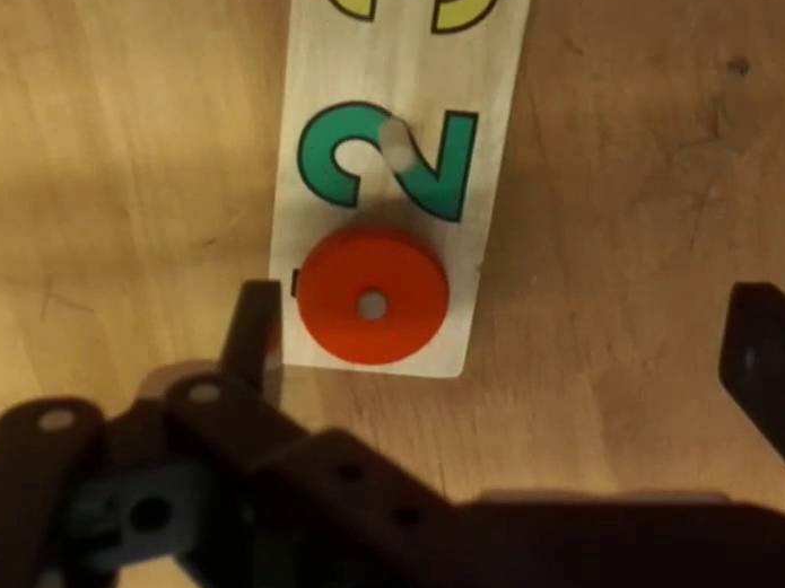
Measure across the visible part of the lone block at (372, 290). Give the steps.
True size ≈ 3.6 cm
Edges: (372, 222), (372, 365)
Apparent size = 365 - 222 = 143 px
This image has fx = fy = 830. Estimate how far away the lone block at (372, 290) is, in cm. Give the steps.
Distance = focal length * true size / apparent size = 830 * 3.6 / 143 = 20.9 cm
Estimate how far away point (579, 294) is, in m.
0.223
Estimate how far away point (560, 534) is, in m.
0.090
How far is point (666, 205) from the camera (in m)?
0.215
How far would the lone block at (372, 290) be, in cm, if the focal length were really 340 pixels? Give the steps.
Distance = focal length * true size / apparent size = 340 * 3.6 / 143 = 8.6 cm
